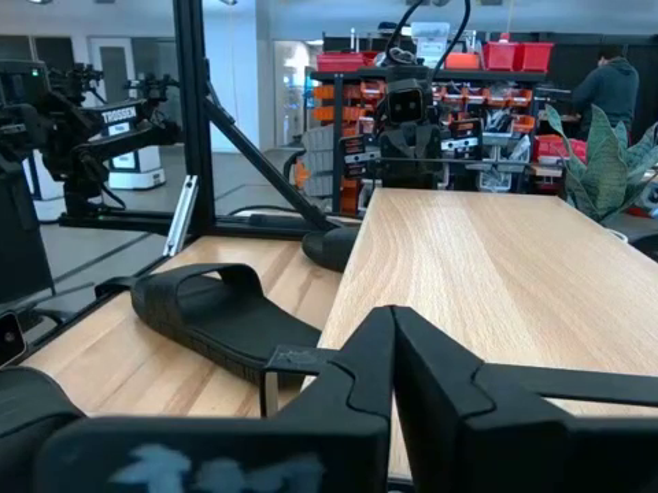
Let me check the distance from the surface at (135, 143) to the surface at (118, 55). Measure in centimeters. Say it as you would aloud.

four hundred five centimetres

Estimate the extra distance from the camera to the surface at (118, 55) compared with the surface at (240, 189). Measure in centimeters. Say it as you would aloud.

sixty-nine centimetres

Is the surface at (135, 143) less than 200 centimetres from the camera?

yes

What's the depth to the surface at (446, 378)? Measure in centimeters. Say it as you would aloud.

seven centimetres

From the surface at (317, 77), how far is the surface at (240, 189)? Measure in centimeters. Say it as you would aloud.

one hundred thirty-two centimetres

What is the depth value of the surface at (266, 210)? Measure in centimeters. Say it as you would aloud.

ninety centimetres

